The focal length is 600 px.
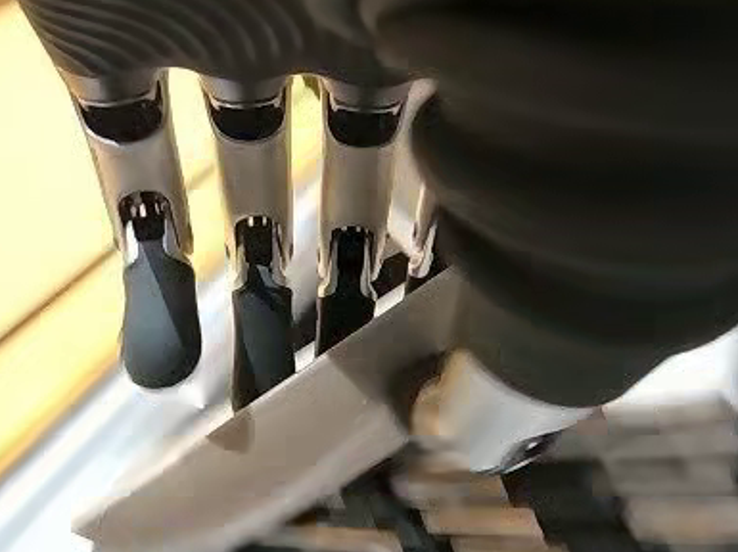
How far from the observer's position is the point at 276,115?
144 millimetres

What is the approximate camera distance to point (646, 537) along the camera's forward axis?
0.16 metres

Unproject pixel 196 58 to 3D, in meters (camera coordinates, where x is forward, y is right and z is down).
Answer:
(0.090, -0.025, -0.030)

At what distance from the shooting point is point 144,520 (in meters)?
0.14

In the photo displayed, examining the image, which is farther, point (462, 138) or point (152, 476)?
point (152, 476)

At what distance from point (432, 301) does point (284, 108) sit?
2.42 inches

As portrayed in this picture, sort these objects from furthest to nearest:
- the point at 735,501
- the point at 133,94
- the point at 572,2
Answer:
the point at 735,501 > the point at 133,94 > the point at 572,2

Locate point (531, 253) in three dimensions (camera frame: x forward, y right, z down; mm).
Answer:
(65, 16, -2)

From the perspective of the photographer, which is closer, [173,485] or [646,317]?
[646,317]

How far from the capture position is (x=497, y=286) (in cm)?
7.0

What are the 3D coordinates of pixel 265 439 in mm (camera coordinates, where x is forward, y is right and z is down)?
(126, -23, 36)

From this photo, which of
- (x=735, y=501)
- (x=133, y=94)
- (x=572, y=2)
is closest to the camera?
(x=572, y=2)

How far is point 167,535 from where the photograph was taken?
137 mm

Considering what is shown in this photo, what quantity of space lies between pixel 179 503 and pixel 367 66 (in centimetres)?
10.2

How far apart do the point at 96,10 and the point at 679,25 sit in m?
0.07

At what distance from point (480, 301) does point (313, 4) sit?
0.04 meters

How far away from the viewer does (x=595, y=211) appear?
5.9 centimetres

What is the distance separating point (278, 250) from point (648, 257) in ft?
0.36

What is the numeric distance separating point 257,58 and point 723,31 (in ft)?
0.19

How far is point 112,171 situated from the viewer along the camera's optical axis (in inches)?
4.97

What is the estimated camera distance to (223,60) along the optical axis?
0.292ft

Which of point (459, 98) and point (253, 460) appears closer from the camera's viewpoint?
point (459, 98)

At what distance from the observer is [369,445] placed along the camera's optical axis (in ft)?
0.42
